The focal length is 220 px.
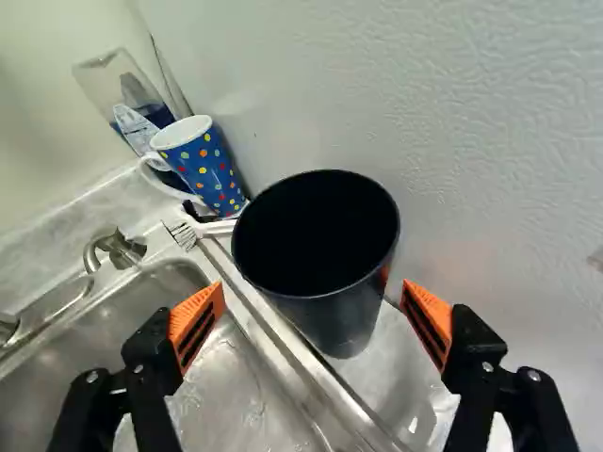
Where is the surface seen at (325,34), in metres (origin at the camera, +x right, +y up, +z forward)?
(0.008, 0.110, 0.121)

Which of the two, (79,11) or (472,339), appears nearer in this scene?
(472,339)

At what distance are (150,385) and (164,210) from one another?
0.425m

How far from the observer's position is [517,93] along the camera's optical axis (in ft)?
0.265

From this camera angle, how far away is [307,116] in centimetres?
17.2

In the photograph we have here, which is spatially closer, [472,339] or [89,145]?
[472,339]

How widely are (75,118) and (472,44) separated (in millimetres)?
498

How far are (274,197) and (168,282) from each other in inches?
12.91

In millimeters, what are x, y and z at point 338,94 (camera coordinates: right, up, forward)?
(17, 88, 139)

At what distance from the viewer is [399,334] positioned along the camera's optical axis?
0.744 ft

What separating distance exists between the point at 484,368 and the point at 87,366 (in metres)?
0.524

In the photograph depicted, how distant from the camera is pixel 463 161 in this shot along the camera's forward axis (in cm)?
11.0

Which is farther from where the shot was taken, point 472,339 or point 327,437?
point 327,437

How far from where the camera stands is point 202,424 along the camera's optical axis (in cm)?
38.2

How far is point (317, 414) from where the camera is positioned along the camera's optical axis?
0.199 metres

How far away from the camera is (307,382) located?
0.707 ft

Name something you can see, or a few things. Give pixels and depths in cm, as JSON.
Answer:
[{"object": "blue mug", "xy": [203, 165], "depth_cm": 31.4}, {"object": "white brush", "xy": [214, 228], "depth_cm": 34.3}]

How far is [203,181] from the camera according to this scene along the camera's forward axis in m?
0.330
